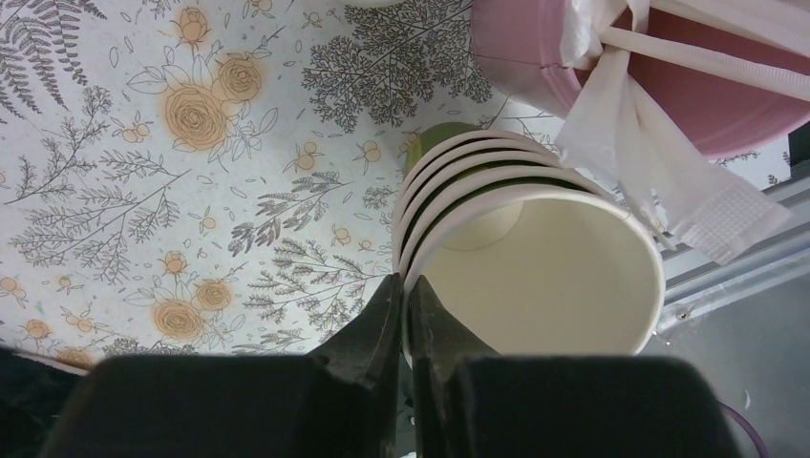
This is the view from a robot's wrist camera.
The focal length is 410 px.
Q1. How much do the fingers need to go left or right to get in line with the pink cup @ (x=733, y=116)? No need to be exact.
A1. Right: 5 in

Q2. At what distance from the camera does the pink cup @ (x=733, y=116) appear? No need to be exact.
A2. 6 in

